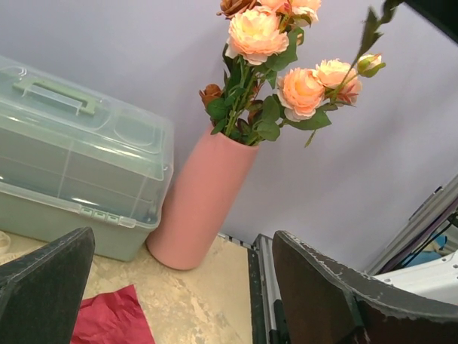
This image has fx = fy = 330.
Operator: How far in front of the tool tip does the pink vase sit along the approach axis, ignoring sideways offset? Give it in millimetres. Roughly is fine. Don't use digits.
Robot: two hundred sixty-one millimetres
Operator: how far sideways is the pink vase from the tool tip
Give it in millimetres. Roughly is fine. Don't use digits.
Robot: seventeen millimetres right
